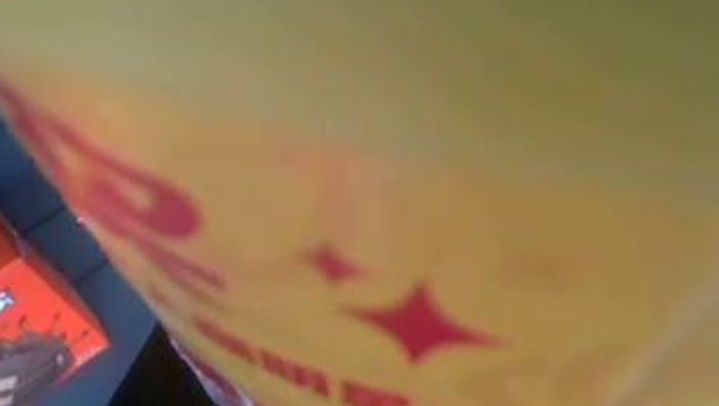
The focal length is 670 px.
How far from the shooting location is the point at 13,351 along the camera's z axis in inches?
10.64

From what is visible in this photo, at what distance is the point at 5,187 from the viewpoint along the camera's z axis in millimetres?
270

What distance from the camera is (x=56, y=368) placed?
300 millimetres

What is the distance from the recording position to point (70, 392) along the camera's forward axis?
12.28 inches

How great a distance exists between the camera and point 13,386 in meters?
0.287

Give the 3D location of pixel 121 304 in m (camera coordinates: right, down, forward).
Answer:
(-0.119, 0.051, 0.337)

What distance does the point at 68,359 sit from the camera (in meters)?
0.303

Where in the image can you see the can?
(498, 107)

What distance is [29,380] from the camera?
292 mm

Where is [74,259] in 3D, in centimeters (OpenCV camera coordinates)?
(-13.8, 2.8, 32.8)

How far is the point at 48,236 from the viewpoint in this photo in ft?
1.004
